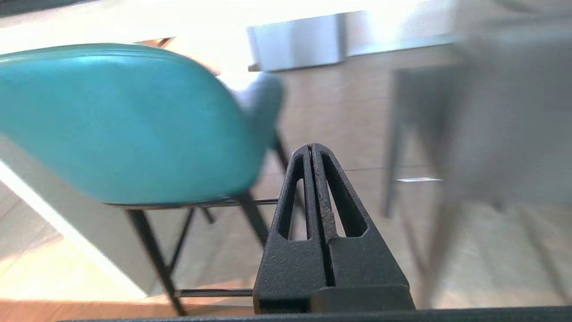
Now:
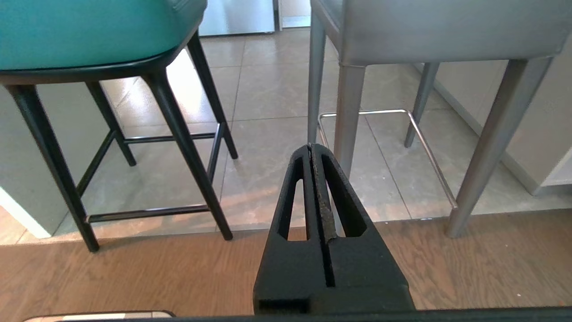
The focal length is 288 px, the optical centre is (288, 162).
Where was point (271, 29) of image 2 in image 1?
[336, 60]
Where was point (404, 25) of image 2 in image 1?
[523, 173]
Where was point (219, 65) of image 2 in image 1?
[286, 105]
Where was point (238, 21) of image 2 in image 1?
[303, 55]
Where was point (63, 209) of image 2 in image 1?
[155, 269]
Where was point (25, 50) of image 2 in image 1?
[136, 194]
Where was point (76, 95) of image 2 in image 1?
hidden
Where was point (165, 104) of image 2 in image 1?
[250, 215]
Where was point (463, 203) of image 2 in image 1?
out of view
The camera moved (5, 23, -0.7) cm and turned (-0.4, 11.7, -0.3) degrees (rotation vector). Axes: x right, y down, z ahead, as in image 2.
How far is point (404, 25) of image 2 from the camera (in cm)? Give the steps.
Same point in image 1: (523, 173)
Lens distortion: small
Without the rotation = (523, 173) rotated by (0.4, -11.7, 0.3) degrees = (438, 171)
Disparity in y = 171 − 25 = 146 px
Pixels from centre = 171 − 162 = 9 px
Depth = (focal length × move down − pixels from centre × move ahead) / disparity = (288 × 23 − 9 × (-0.7)) / 146 = (6624 − (-6.3)) / 146 = 6630.3 / 146 = 45.4 cm
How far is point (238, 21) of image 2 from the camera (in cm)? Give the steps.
Same point in image 1: (303, 55)
Lens distortion: small
Without the rotation = (303, 55) rotated by (0.4, -11.7, 0.3) degrees = (244, 52)
Disparity in y = 52 − 21 = 31 px
Pixels from centre = 52 − 162 = -110 px
Depth = (focal length × move down − pixels from centre × move ahead) / disparity = (288 × 23 − (-110) × (-0.7)) / 31 = (6624 − 77) / 31 = 6547 / 31 = 211.2 cm
